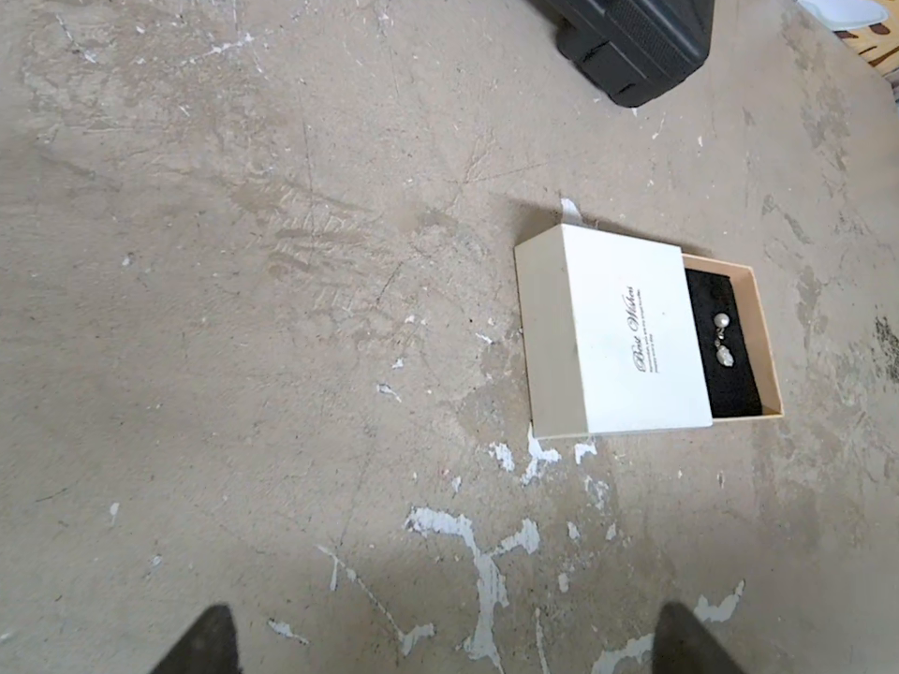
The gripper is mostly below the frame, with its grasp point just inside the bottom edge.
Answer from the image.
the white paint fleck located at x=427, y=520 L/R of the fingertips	left
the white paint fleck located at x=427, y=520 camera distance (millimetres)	257
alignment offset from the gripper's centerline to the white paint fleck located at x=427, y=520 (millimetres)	left by 11, down by 108
